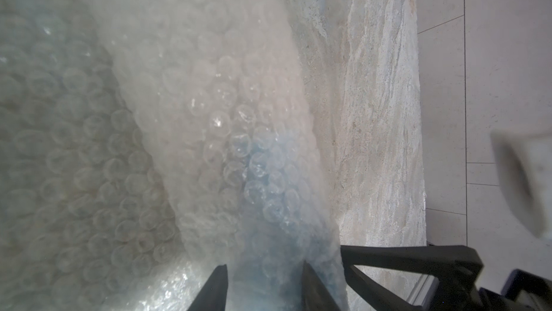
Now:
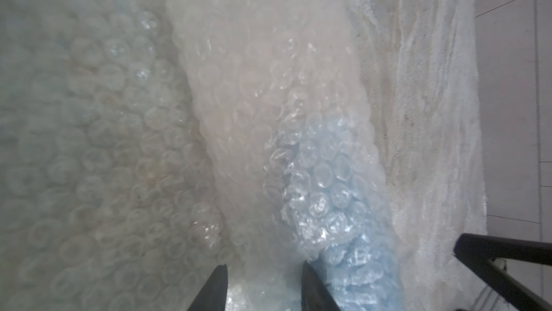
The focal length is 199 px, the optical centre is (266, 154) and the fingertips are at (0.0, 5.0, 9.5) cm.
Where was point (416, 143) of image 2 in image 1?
[363, 148]
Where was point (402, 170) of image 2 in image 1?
[350, 173]
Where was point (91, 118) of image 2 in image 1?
[19, 128]
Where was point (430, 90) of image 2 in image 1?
[377, 99]
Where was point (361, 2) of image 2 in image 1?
[310, 15]
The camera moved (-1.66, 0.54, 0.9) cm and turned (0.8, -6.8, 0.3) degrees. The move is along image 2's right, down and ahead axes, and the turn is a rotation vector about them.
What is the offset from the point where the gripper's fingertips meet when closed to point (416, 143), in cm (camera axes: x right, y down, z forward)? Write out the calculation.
Match in image 1: (363, 148)
Lens distortion: small
Corrected for the turn = (363, 148) rotated by (-0.8, 6.8, -0.3) degrees = (394, 150)
Shift in x = 394 - 416 = -22 px
Pixels from centre = 394 - 266 = 128 px
Depth = (focal length × move right - pixels from centre × move ahead) / shift = (199 × (-1.66) - 128 × 0.9) / (-22) = (-330.34 - 115.2) / (-22) = -445.54 / (-22) = 20.3 cm
Right of the camera = (x - centre x) × depth / focal length = (416 - 266) × 20.3 / 199 = 15.3 cm
Down from the camera = (y - centre y) × depth / focal length = (143 - 154) × 20.3 / 199 = -1.1 cm
From the fingertips = (right, down, depth) - fingertips = (15.3, -1.1, 20.3) - (0.0, 5.0, 9.5) = (15.3, -6.1, 10.8) cm
Between the fingers? no
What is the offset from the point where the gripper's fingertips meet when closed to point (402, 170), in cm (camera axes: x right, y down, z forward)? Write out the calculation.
Match in image 1: (350, 173)
Lens distortion: small
Corrected for the turn = (350, 173) rotated by (-0.8, 6.8, -0.3) degrees = (380, 177)
Shift in x = 380 - 402 = -22 px
Pixels from centre = 380 - 266 = 114 px
Depth = (focal length × move right - pixels from centre × move ahead) / shift = (199 × (-1.66) - 114 × 0.9) / (-22) = (-330.34 - 102.6) / (-22) = -432.94 / (-22) = 19.7 cm
Right of the camera = (x - centre x) × depth / focal length = (402 - 266) × 19.7 / 199 = 13.5 cm
Down from the camera = (y - centre y) × depth / focal length = (170 - 154) × 19.7 / 199 = 1.6 cm
From the fingertips = (right, down, depth) - fingertips = (13.5, 1.6, 19.7) - (0.0, 5.0, 9.5) = (13.5, -3.4, 10.2) cm
Between the fingers? no
